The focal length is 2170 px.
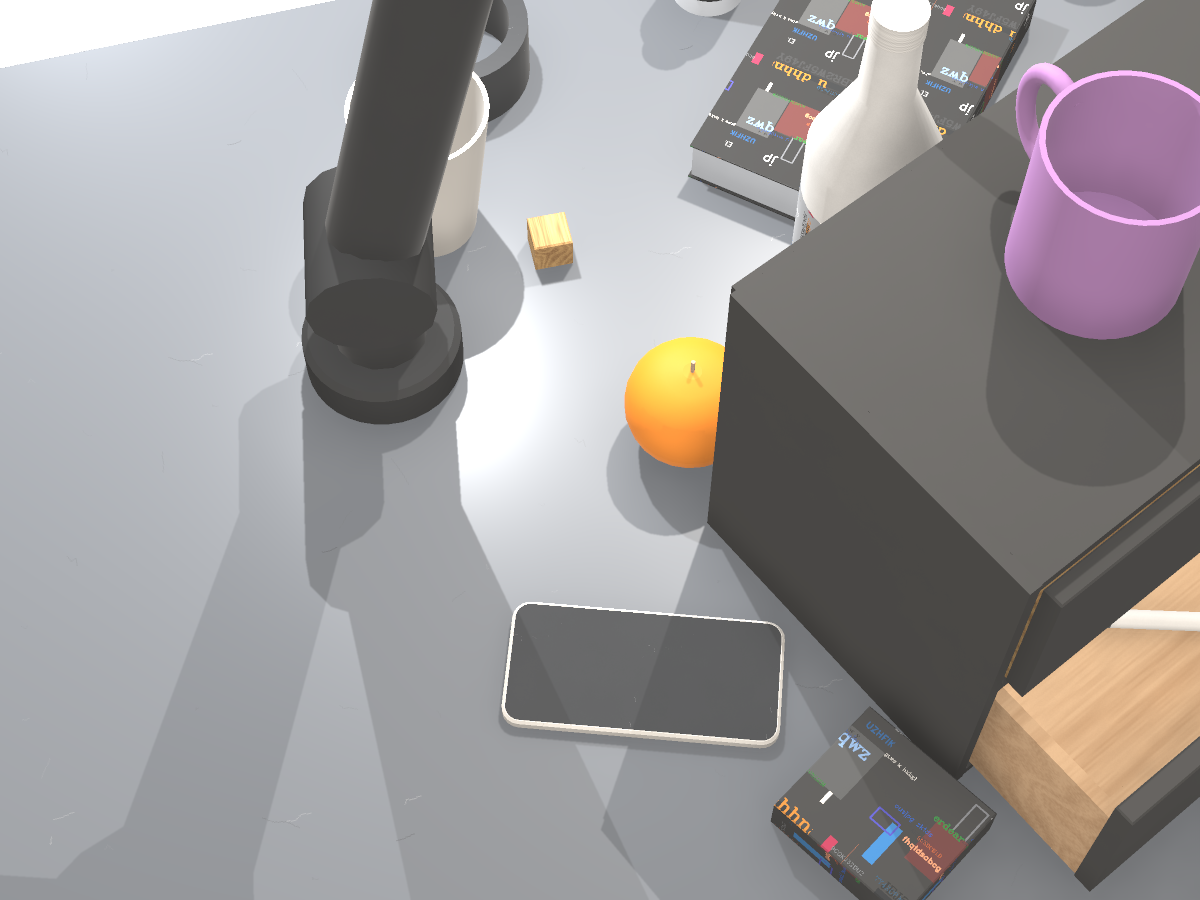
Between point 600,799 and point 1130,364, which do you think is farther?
point 600,799

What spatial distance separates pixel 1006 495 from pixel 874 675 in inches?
8.69

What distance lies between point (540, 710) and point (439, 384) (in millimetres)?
214

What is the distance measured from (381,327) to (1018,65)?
0.499 metres

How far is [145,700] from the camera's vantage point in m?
1.231

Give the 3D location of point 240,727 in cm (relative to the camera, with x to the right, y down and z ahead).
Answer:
(-20.3, 15.7, 122.3)

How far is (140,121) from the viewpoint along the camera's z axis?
1431 millimetres

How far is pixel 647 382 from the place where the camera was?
4.131 feet

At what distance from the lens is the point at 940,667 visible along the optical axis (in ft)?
3.691

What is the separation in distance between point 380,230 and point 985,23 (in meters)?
0.482

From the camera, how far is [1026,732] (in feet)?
3.672

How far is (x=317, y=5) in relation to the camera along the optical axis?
1.479 meters

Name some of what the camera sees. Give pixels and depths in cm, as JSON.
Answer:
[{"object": "cube", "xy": [550, 240], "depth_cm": 135.6}, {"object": "box", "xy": [882, 814], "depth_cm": 117.0}]

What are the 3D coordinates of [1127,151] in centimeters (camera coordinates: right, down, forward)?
(25.9, -14.7, 106.5)

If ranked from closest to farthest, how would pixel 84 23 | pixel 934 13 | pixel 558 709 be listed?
pixel 558 709, pixel 934 13, pixel 84 23

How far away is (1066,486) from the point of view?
3.345 feet

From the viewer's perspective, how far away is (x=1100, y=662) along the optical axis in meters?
1.232

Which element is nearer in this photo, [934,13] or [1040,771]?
[1040,771]
